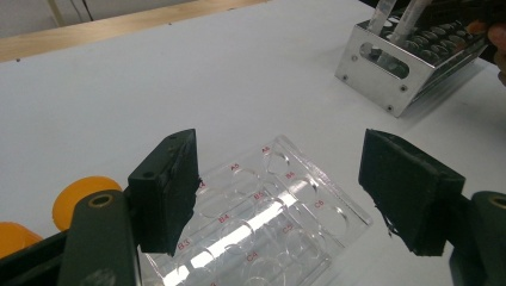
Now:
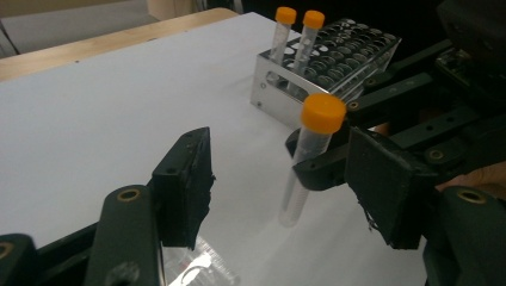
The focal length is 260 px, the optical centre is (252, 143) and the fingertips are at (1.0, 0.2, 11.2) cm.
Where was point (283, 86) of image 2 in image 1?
[376, 60]
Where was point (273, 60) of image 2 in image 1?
[372, 31]
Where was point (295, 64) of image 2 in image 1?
[395, 37]
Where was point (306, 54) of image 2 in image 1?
[408, 27]
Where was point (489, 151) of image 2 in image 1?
out of view
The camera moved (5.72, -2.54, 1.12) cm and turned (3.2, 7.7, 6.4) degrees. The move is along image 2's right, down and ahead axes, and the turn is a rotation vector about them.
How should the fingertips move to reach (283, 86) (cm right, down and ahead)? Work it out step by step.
Match in image 1: (376, 60)
Lens distortion: small
Without the rotation = (376, 60) rotated by (-3.2, -7.7, -6.4) degrees = (326, 69)
Parallax in x = 326 - 283 = 43 px
Pixels from centre = 326 - 252 = 74 px
Depth = (focal length * move right - pixels from centre * move ahead) / parallax = (260 * 5.72 - 74 * 1.12) / 43 = (1487.2 - 82.88) / 43 = 1404.32 / 43 = 32.7 cm
Right of the camera = (x - centre x) * depth / focal length = (283 - 252) * 32.7 / 260 = 3.9 cm
Down from the camera = (y - centre y) * depth / focal length = (86 - 143) * 32.7 / 260 = -7.2 cm
From the fingertips = (right, down, depth) - fingertips = (3.9, -7.2, 32.7) - (1.0, 0.2, 11.2) = (2.9, -7.4, 21.5) cm
Would the fingertips close on that exact spot? no
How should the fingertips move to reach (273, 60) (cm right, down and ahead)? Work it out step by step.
Match in image 1: (372, 31)
Lens distortion: small
Without the rotation = (372, 31) rotated by (-3.2, -7.7, -6.4) degrees = (319, 43)
Parallax in x = 319 - 273 = 46 px
Pixels from centre = 319 - 252 = 67 px
Depth = (focal length * move right - pixels from centre * move ahead) / parallax = (260 * 5.72 - 67 * 1.12) / 46 = (1487.2 - 75.04) / 46 = 1412.16 / 46 = 30.7 cm
Right of the camera = (x - centre x) * depth / focal length = (273 - 252) * 30.7 / 260 = 2.5 cm
Down from the camera = (y - centre y) * depth / focal length = (60 - 143) * 30.7 / 260 = -9.8 cm
From the fingertips = (right, down, depth) - fingertips = (2.5, -9.8, 30.7) - (1.0, 0.2, 11.2) = (1.5, -10.0, 19.5) cm
Would the fingertips close on that exact spot? no
